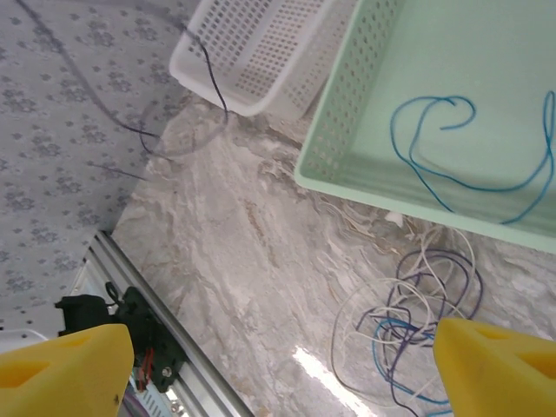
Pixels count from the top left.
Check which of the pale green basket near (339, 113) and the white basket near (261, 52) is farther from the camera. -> white basket
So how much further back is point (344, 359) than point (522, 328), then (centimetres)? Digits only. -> 8.1
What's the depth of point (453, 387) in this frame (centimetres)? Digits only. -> 8.5
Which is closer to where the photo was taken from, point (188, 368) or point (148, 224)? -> point (188, 368)
